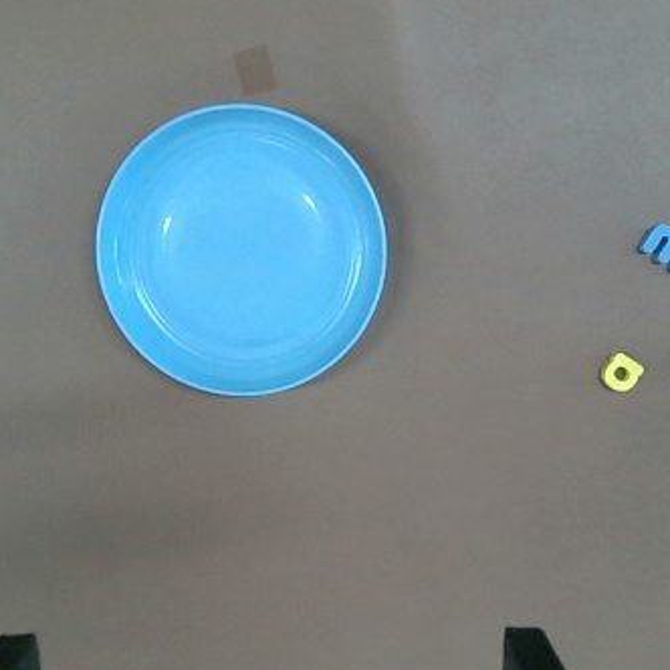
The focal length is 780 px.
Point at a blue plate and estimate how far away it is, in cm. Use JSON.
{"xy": [241, 259], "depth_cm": 55.2}
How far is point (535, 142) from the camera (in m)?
0.543
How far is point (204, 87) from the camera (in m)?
0.538
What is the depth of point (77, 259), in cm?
55.8
